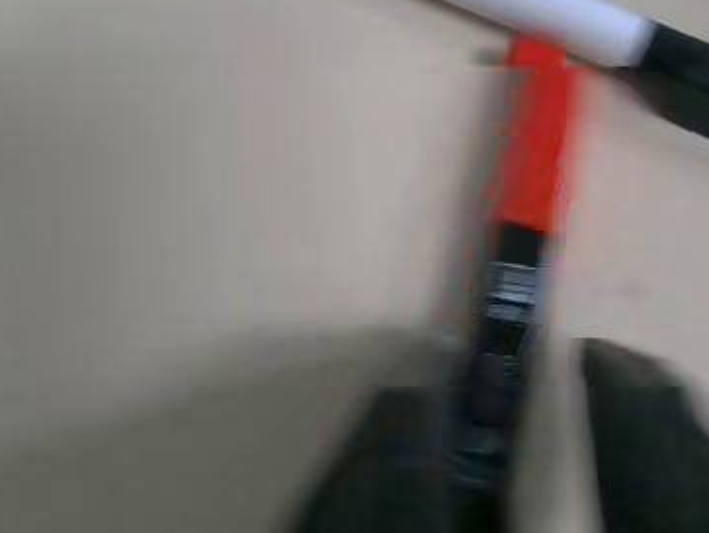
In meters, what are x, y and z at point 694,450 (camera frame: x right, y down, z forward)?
(0.032, 0.018, 0.070)

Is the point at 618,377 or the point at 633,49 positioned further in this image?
the point at 633,49

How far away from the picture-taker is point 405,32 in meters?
0.124

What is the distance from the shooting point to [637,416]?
0.244ft

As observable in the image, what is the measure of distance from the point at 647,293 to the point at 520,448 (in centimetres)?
2.9

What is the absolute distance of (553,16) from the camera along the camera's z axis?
0.114 metres

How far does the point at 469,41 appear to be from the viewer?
12.3 centimetres

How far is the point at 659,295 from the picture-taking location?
0.106m

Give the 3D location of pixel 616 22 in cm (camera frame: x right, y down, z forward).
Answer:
(3.9, -3.6, 11.1)

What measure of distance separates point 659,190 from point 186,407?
7.5 centimetres

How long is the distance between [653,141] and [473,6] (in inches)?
1.37

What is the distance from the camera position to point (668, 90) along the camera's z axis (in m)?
0.111

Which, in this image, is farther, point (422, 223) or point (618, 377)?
point (422, 223)

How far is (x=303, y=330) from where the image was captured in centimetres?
10.8

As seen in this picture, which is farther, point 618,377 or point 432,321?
point 432,321

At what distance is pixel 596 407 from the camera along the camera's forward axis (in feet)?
0.257

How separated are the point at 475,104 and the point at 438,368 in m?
0.042

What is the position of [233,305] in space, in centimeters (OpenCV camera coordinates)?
(-1.7, 0.6, 11.0)

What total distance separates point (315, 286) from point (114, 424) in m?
0.032

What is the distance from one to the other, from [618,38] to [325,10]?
0.153 feet

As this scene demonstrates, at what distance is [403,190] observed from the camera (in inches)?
4.53
